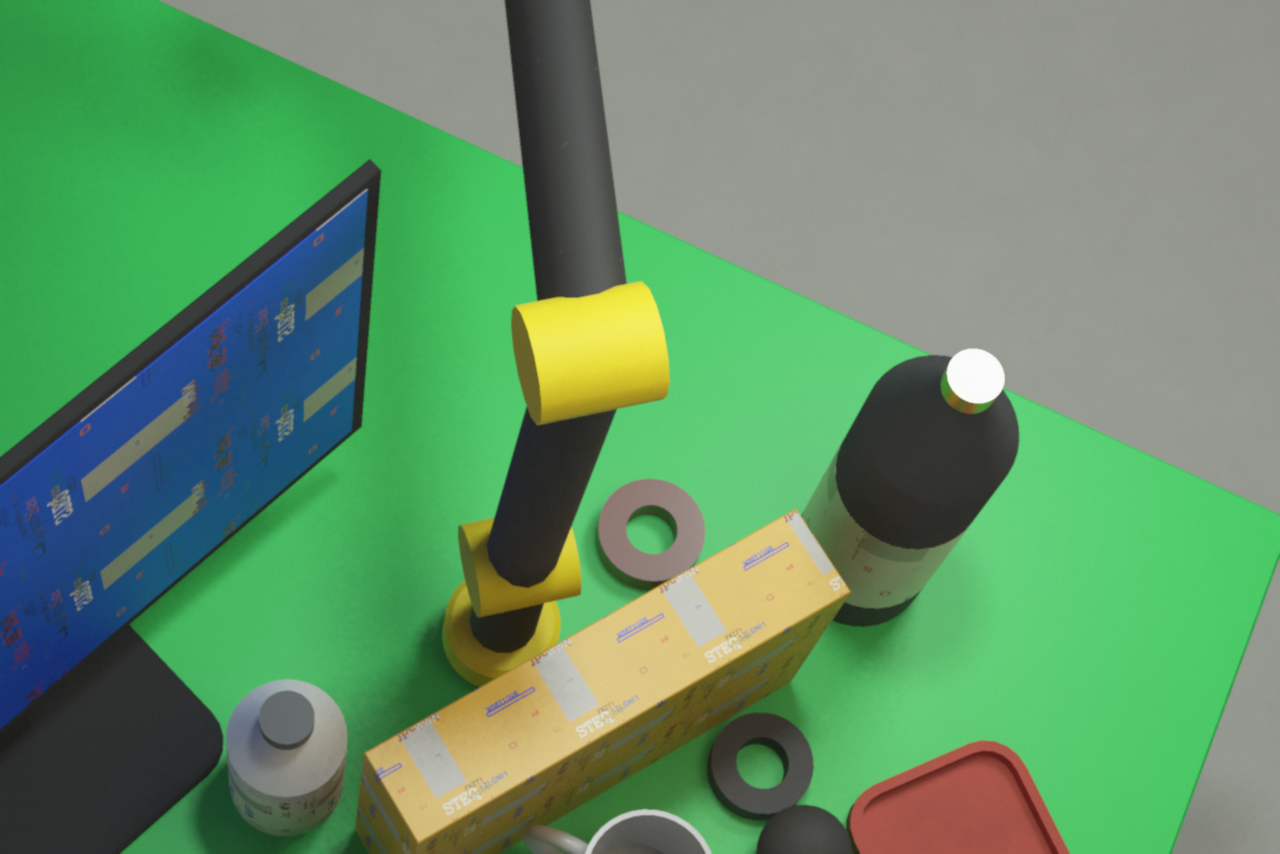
Query: Find the distance between the bottle @ (x=286, y=757) and the camera. I need it in metres. Just the number.
Result: 1.45
Query: Say the depth of the spot at (x=625, y=754). I need it in metres. Just the number.
Result: 1.52
Query: Tell me the distance between the camera and the spot at (x=78, y=291). I need it in metres. Just the number.
Result: 1.67
Query: how far away is the bottle @ (x=286, y=757) from the spot at (x=625, y=754)
I need it in metres. Just the number.
Result: 0.20
Query: Which of the spot at (x=61, y=534) and the spot at (x=1221, y=499) is at the greater distance from the camera?
Result: spot at (x=1221, y=499)
Query: Camera-to-spot at (x=277, y=374) range? I need it in metres. Just the number.
Result: 1.37
Query: At what distance from the camera does the spot at (x=915, y=530) appear? I need it in metres. Just the number.
Result: 1.48
Query: What's the camera depth reading for the spot at (x=143, y=298)? I need it in metres. Just the number.
Result: 1.67
